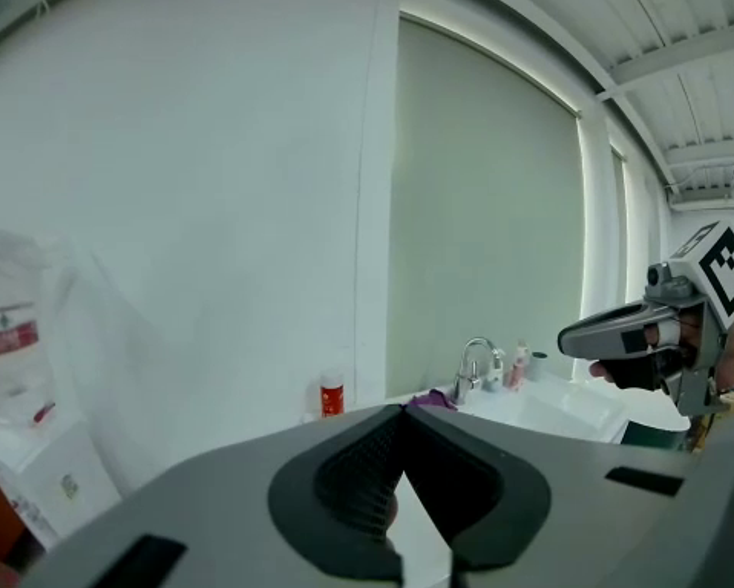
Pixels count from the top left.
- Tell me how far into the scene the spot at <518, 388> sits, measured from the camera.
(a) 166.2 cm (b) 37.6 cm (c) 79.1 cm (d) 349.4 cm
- c
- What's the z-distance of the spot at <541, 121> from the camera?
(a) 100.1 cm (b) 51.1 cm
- a
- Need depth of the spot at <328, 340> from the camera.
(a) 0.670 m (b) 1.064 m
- a
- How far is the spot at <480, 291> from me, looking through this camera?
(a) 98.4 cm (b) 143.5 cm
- a
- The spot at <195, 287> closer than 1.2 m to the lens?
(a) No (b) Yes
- b
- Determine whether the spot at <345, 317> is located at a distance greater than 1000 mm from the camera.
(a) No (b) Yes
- a
